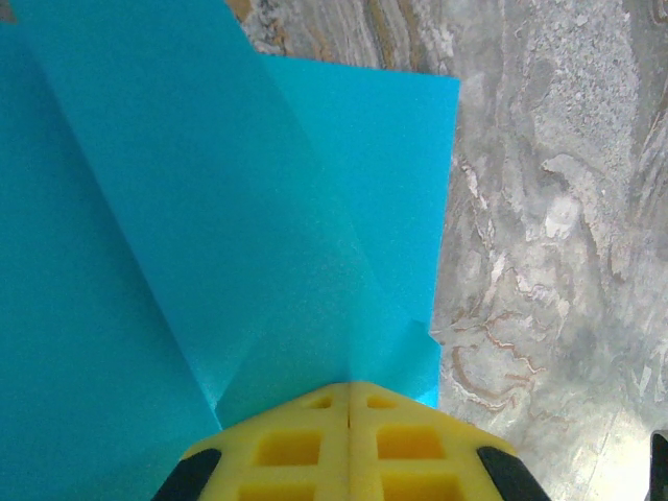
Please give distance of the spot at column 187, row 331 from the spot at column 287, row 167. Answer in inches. 1.2
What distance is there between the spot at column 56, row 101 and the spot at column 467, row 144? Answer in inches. 3.2
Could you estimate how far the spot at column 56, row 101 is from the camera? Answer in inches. 1.9
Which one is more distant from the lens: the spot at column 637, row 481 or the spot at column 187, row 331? spot at column 637, row 481
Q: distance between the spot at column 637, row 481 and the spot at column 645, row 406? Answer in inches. 5.3
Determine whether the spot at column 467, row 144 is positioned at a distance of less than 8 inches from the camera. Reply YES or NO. YES
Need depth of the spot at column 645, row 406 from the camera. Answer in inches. 12.7
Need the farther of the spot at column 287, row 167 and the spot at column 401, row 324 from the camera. spot at column 401, row 324
